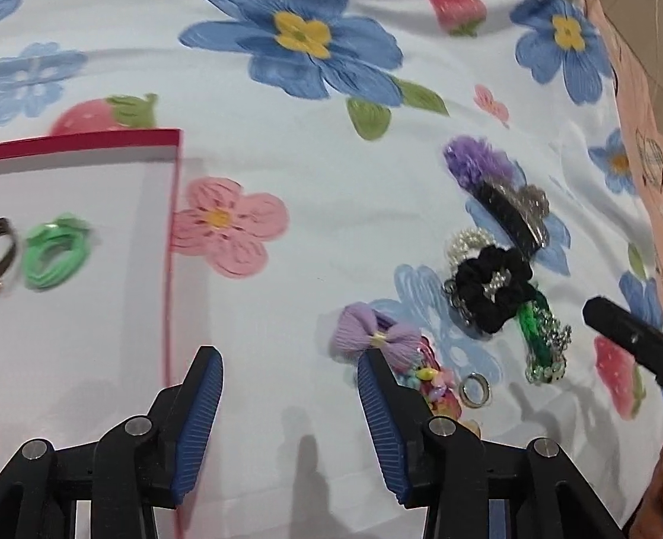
Out of the black scrunchie near column 491, row 289 and the red-rimmed tray near column 173, row 253, closest to the camera is the red-rimmed tray.
The lilac bow near column 375, row 337 lies at roughly 201 mm from the camera.
From the viewpoint of this photo, the spot at column 536, row 68 is 508 mm away.
From where the picture was taken, the spot at column 478, row 424 is about 213 mm away.
The spot at column 38, row 40 has a depth from the camera of 230 mm.
From where the picture was taken, the spot at column 274, row 386 is about 186 mm away.
The camera's distance to the spot at column 233, row 269 comes out to 216 mm.
